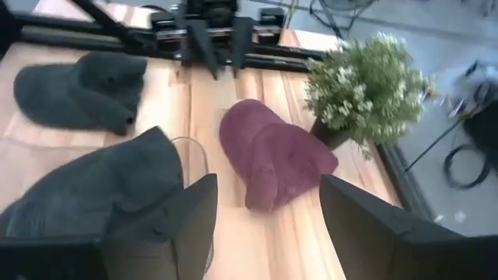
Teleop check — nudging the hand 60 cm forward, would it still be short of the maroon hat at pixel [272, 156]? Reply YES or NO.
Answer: NO
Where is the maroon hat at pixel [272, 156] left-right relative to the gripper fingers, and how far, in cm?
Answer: 3.1 cm to the right
